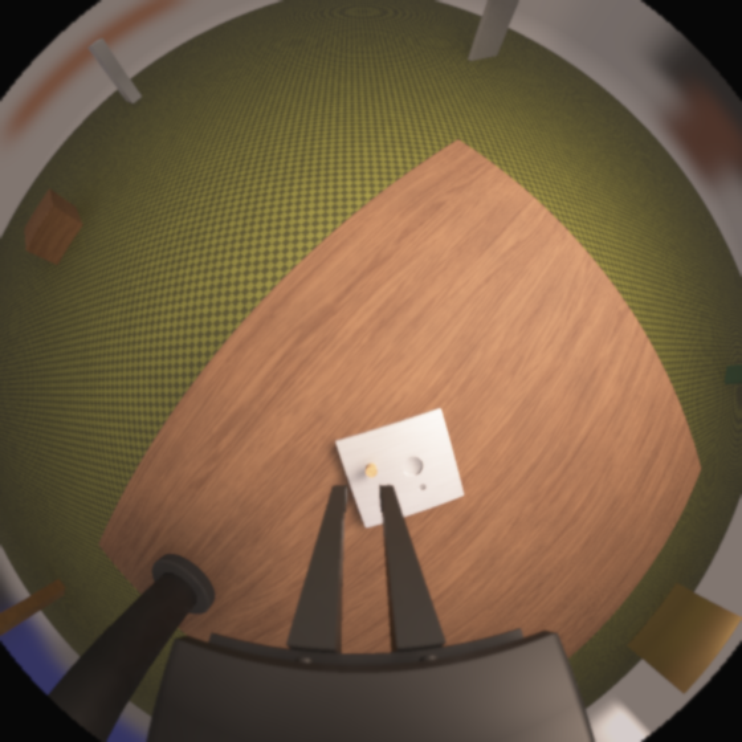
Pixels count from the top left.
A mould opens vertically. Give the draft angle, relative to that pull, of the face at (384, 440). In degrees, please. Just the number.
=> 90
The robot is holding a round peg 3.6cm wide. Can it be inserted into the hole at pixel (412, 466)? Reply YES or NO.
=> NO
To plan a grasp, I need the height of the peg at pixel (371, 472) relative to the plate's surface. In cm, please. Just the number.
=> 1.3
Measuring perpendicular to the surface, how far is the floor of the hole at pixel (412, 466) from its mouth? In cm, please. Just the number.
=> 0.6
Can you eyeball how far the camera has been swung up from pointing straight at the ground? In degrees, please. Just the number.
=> 4
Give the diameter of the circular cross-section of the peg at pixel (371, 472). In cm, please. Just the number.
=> 1.0
